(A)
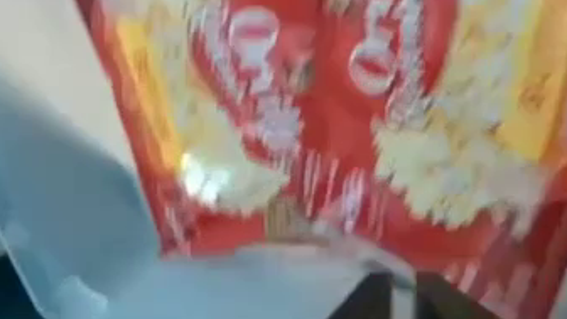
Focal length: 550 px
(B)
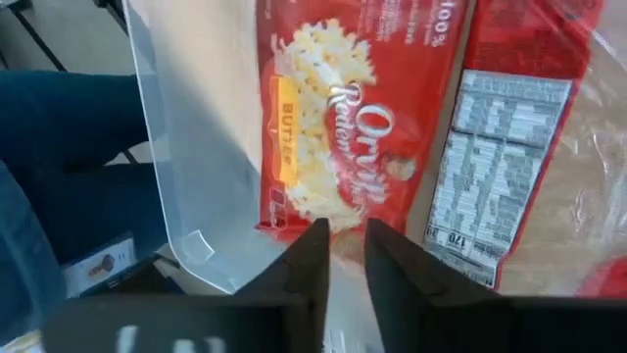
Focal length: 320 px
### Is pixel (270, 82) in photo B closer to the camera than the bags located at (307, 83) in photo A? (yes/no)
Yes

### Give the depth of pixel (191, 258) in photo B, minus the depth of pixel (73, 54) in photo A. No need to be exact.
-6 centimeters

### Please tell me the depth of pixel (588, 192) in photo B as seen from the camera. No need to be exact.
12 centimeters

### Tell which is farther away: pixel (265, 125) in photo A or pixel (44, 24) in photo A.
Pixel (44, 24) in photo A

